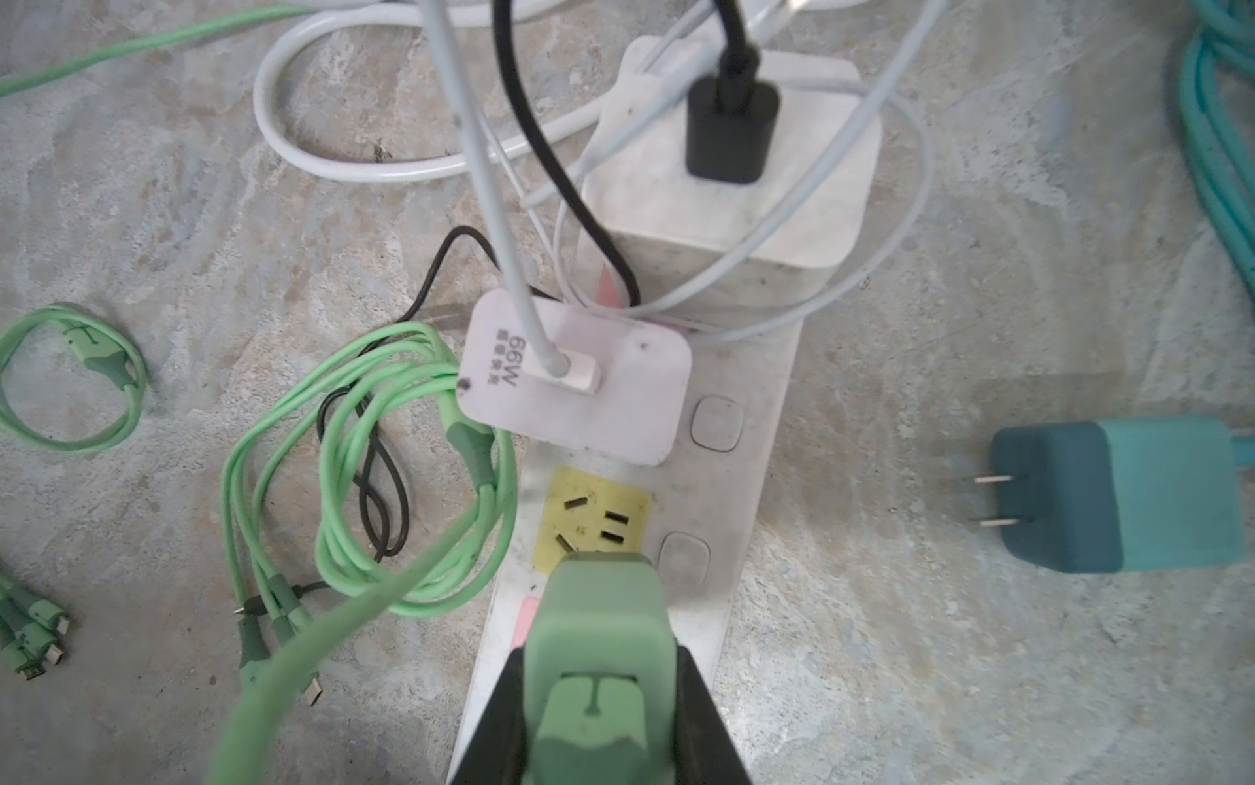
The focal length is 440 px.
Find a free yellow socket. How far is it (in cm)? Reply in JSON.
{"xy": [595, 516], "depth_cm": 14.7}
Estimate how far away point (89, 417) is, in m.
0.221
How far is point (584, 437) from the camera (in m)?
0.096
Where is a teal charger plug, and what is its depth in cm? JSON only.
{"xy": [1118, 494], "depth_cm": 12.5}
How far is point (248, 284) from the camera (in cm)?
20.8
